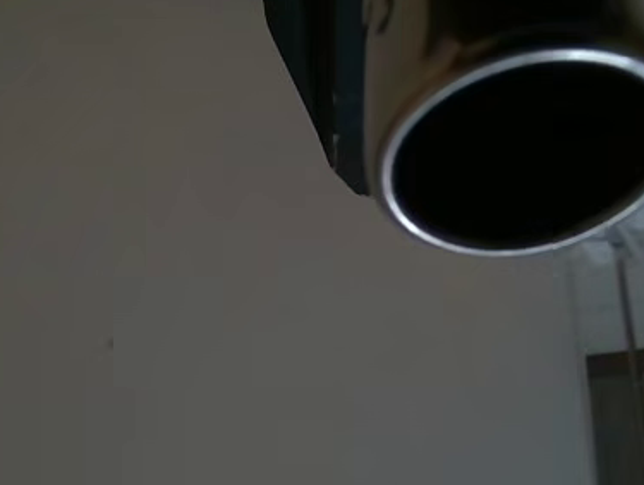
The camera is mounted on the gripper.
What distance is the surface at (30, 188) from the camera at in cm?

40.4 centimeters

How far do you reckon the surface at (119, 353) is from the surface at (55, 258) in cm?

7.1 centimeters

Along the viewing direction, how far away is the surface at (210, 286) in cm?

50.6 centimeters

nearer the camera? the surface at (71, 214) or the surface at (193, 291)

the surface at (71, 214)

